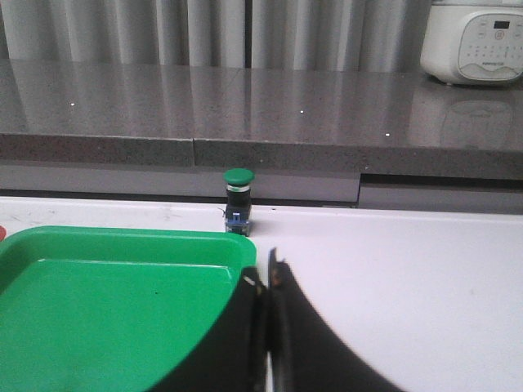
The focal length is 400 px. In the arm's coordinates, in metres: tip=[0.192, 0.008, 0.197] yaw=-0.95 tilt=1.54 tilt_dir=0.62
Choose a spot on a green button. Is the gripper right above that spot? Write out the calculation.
Green button: pixel (239, 177)
Going straight down, the gripper lands: below the picture
Offset right in the picture ≈ -0.030 m
Offset up in the picture ≈ 0.338 m
Picture right, in the arm's axes = (cos(yaw), sin(yaw)) = (cos(-0.95), sin(-0.95)) = (0.582, -0.813)
Picture up, in the arm's axes = (-sin(yaw), cos(yaw)) = (0.813, 0.582)
Move = offset right × picture right + offset up × picture up = -0.030 × (0.582, -0.813) + 0.338 × (0.813, 0.582) = (0.257, 0.221) m
Target = tip + move = (0.192, 0.008) + (0.257, 0.221) = (0.449, 0.229) m
Distance to move = √(0.257² + 0.221²) = 0.339 m
Lined up (within 0.02 m)? 0.339 ≥ 0.02, so no
